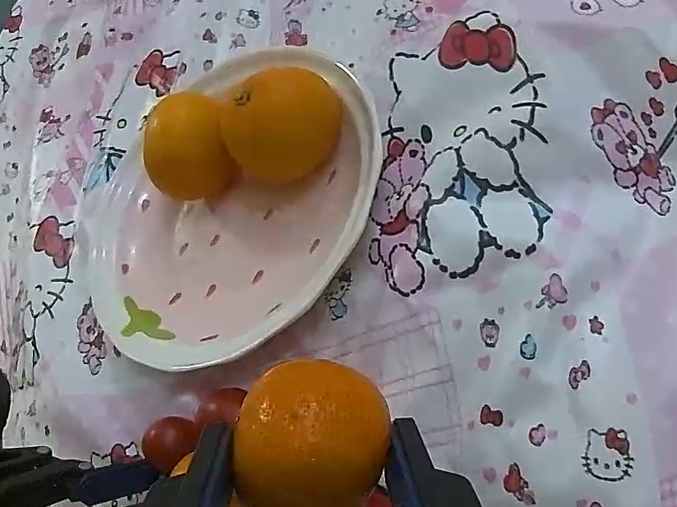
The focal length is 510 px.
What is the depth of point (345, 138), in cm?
24.8
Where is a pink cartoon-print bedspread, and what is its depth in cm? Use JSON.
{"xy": [660, 25], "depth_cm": 15.6}
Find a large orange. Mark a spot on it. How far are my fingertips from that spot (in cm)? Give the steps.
Where the fingertips would meet: at (314, 447), depth ~ 12.9 cm
Large orange: at (313, 421), depth ~ 10.4 cm
Ahead = object depth - fingertip depth = 10.4 - 12.9 = -2.5 cm
Right of the fingertips ~ 0.0 cm
Down from the fingertips ~ -1.3 cm
Distance = sqrt(ahead**2 + right**2 + down**2) = sqrt((-2.5)**2 + 0.0**2 + (-1.3)**2) = 2.8 cm
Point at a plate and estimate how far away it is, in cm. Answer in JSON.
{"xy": [190, 284], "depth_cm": 28.9}
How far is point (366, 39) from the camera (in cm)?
26.0
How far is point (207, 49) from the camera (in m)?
0.332
